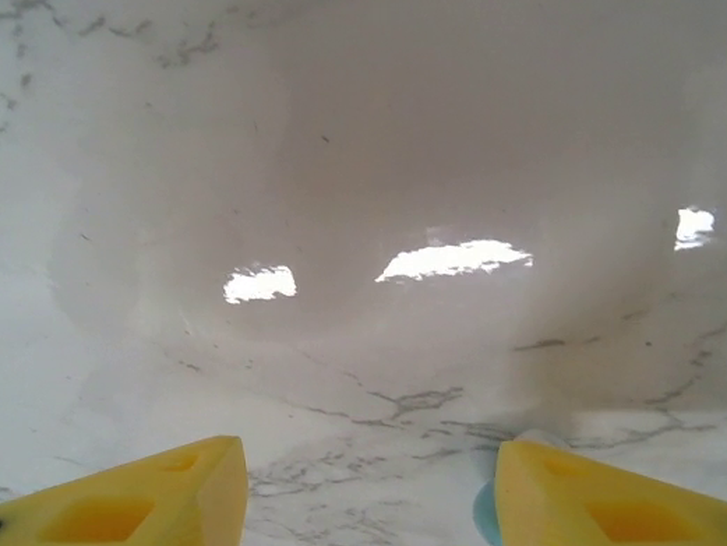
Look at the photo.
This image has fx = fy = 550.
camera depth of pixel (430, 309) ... 4 inches
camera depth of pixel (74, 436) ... 6 inches
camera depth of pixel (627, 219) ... 3 inches
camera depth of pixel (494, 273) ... 3 inches
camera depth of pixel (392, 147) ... 3 inches
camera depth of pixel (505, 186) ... 3 inches
